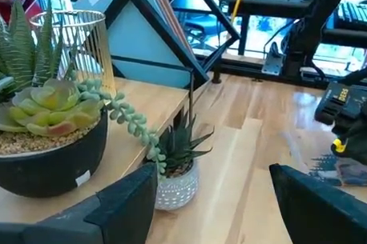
(1) For alignment with the small white pot at column 176, row 185, what lateral step should the arm take?
A: right by 0.035 m B: left by 0.035 m
Solution: B
(2) In the gripper's camera frame: up or down to point at the small white pot at column 176, row 185?
A: down B: up
Solution: A
